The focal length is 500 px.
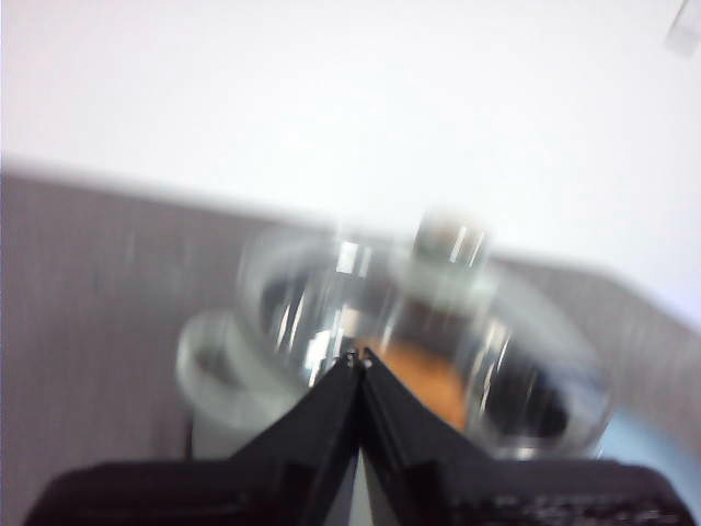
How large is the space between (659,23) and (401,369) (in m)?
0.906

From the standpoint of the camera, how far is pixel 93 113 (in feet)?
2.228

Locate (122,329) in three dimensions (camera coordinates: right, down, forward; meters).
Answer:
(-0.203, 0.057, 0.429)

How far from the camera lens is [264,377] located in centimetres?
23.9

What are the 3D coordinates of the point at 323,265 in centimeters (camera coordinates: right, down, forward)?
(-2.5, 0.2, 35.5)

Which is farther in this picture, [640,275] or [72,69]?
[640,275]

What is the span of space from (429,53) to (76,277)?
0.613m

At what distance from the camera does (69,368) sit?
370 mm

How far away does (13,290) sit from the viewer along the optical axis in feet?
1.415

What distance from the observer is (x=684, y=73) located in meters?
0.966

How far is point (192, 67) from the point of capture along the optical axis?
0.697 metres

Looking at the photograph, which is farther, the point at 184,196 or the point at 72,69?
the point at 184,196

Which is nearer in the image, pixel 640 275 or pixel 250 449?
pixel 250 449

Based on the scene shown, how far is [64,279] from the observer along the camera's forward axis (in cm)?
46.9

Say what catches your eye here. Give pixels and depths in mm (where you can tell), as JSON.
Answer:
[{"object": "orange-brown potato", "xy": [427, 374], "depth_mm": 366}, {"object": "steamer", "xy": [220, 378]}]

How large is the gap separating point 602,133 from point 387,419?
1049 millimetres

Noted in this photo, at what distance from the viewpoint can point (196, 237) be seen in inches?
25.04

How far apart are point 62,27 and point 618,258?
115.0 cm
